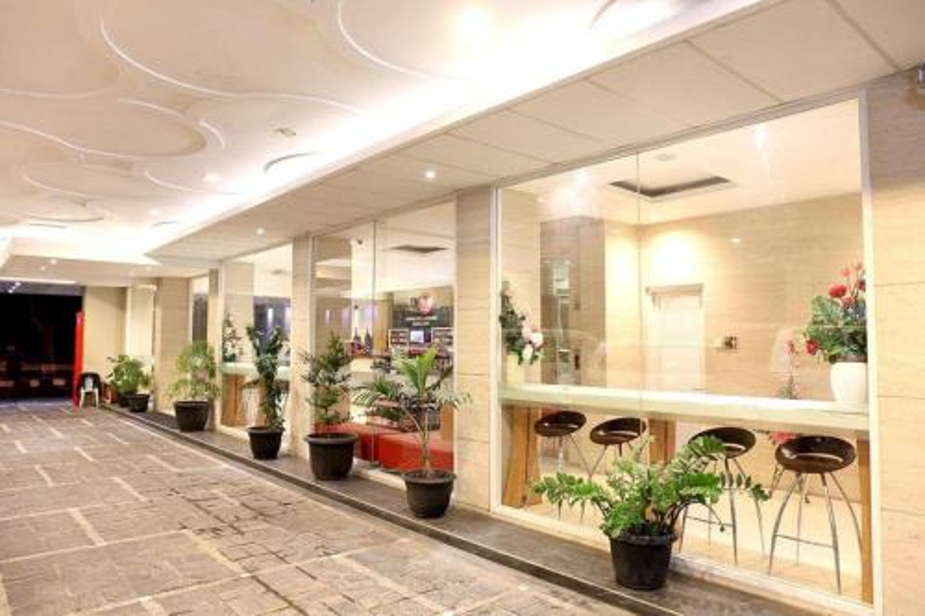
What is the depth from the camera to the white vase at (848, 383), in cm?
333.2
